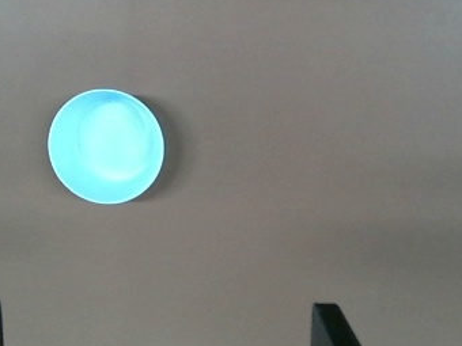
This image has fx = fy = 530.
Q1. how far do the fingers have to go forward to get to the blue bowl at pixel (106, 148)
Use a full sentence.
A1. Depth-wise, along the approach, the blue bowl at pixel (106, 148) lies in front of the fingers by 0.412 meters.

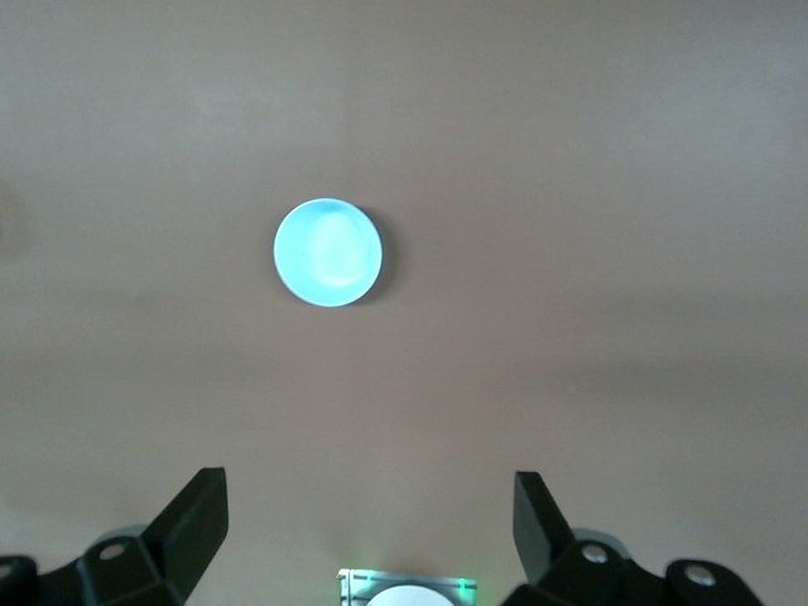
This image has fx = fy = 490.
Q2. how far do the fingers have to go forward to get to the blue bowl at pixel (326, 240)
Use a full sentence.
A2. Depth-wise, along the approach, the blue bowl at pixel (326, 240) lies in front of the fingers by 0.422 meters.

